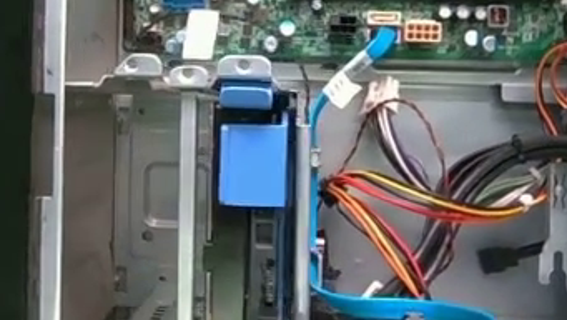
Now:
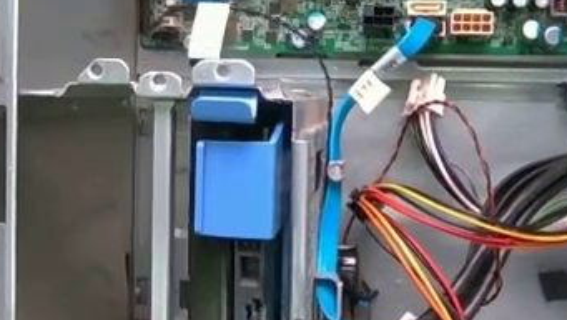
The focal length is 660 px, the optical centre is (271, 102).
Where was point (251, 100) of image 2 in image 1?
[269, 90]
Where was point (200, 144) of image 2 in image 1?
[224, 127]
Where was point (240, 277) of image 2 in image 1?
[255, 241]
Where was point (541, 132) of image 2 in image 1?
[479, 127]
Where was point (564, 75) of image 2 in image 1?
[497, 78]
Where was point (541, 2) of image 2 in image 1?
[480, 15]
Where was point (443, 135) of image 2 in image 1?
[399, 129]
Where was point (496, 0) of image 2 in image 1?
[443, 13]
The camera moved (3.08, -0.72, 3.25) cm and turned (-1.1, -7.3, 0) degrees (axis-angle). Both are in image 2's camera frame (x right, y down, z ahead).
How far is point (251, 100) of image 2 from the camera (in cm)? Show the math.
In image 1: (269, 90)
Lens distortion: small
Corrected for the turn = (269, 90) rotated by (1.1, 7.3, 0) degrees = (354, 77)
Parallax in x = 354 - 251 = 103 px
Pixels from centre = 354 - 271 = 83 px
Depth = (focal length * move right - pixels from centre * move ahead) / parallax = (660 * 3.08 - 83 * 3.25) / 103 = (2032.8 - 269.75) / 103 = 1763.05 / 103 = 17.1 cm
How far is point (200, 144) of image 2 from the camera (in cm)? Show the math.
In image 1: (224, 127)
Lens distortion: small
Corrected for the turn = (224, 127) rotated by (1.1, 7.3, 0) degrees = (308, 114)
Parallax in x = 308 - 200 = 108 px
Pixels from centre = 308 - 271 = 37 px
Depth = (focal length * move right - pixels from centre * move ahead) / parallax = (660 * 3.08 - 37 * 3.25) / 108 = (2032.8 - 120.25) / 108 = 1912.55 / 108 = 17.7 cm
